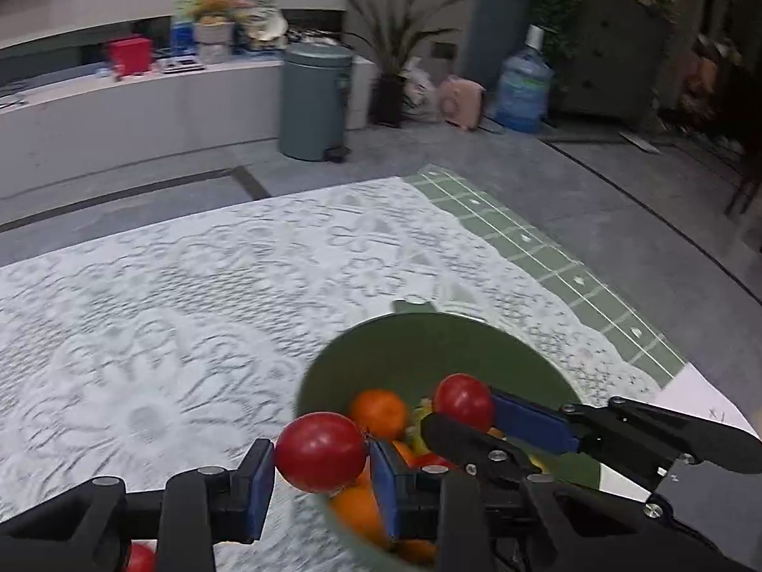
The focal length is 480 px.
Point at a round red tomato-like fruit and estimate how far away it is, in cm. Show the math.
Position in the image: (319, 453)
Endpoints: (320, 412), (320, 492)
Size in pixels = 492 - 412 = 80 px
Actual size ≈ 2.7 cm
Depth = focal length · actual size / size in pixels = 480 · 2.7 / 80 = 16.2 cm
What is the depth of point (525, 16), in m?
2.106
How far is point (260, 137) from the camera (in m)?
1.729
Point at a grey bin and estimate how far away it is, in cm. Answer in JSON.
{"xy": [316, 70], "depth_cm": 142.6}
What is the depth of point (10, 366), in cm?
37.2
